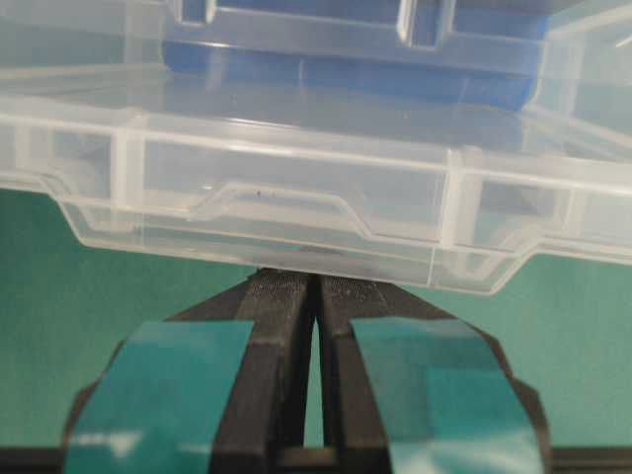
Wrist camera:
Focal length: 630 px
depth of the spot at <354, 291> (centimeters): 11.3
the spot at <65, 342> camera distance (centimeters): 31.9
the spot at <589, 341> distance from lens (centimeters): 29.2
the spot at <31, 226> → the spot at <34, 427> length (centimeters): 10.9
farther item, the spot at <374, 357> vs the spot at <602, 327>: spot at <602, 327>
